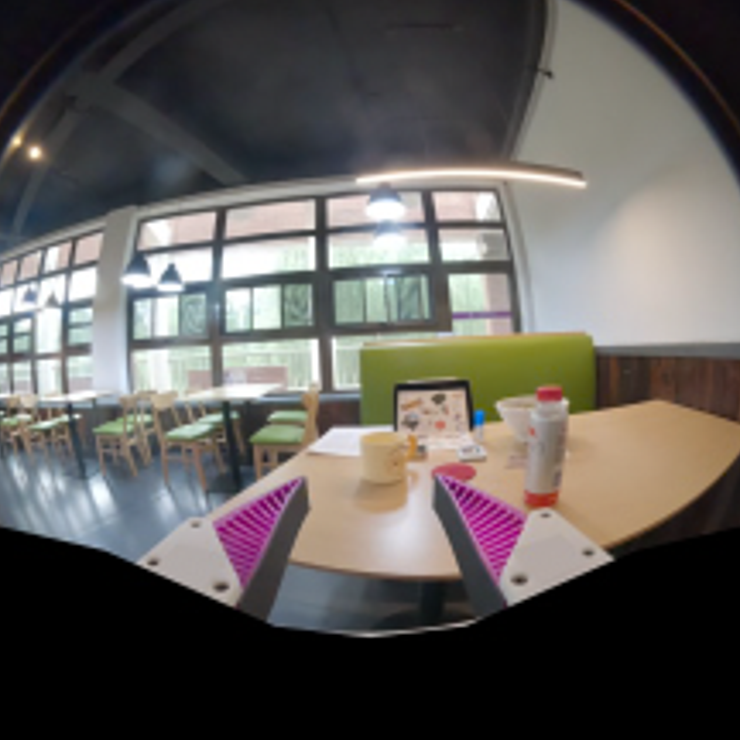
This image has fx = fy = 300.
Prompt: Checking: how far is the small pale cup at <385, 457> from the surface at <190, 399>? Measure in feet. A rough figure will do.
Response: 6

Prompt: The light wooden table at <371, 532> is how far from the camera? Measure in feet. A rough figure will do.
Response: 1

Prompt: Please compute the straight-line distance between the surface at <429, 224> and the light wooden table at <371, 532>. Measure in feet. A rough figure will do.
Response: 11

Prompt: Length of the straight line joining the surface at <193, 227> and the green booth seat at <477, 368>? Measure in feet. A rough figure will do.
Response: 12

